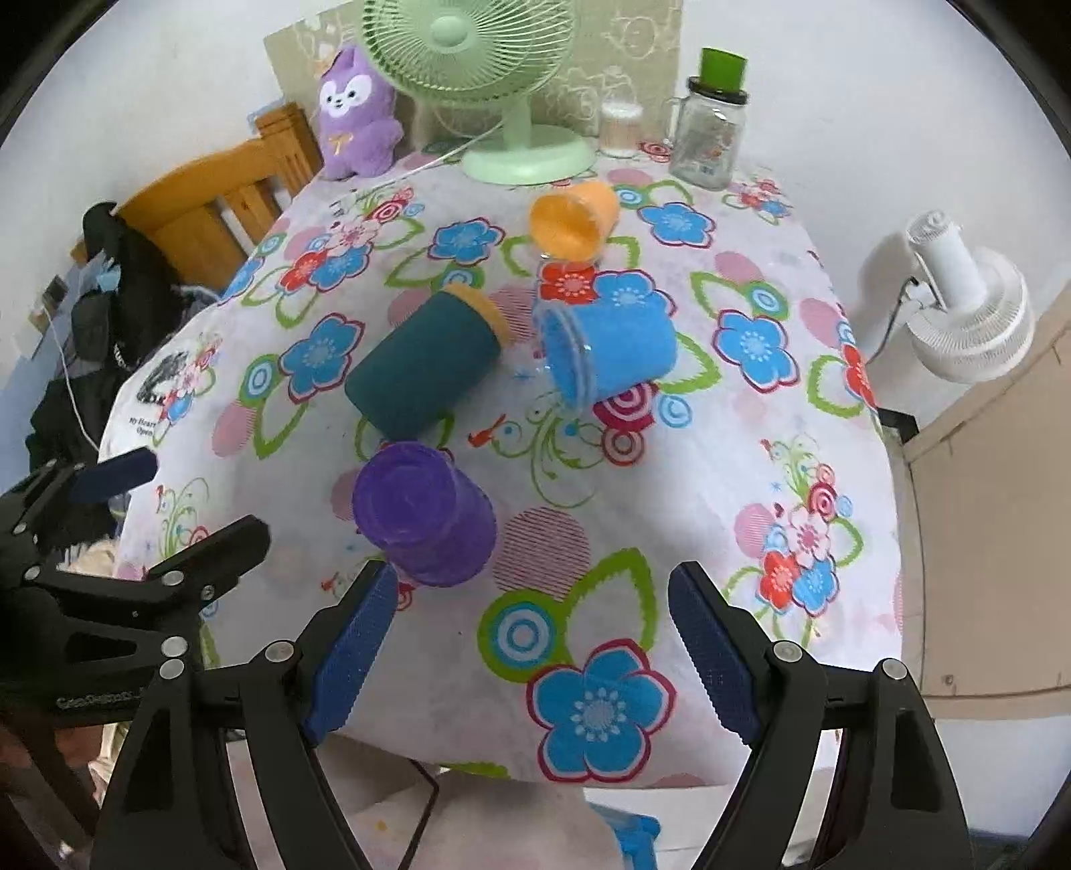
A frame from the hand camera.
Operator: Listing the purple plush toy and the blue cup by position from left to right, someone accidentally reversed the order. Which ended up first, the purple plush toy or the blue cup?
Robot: the blue cup
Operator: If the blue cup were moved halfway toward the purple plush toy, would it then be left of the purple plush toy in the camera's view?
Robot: no
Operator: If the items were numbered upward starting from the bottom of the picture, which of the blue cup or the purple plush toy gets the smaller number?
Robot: the blue cup
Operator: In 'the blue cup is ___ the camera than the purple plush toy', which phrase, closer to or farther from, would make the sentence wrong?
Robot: farther from
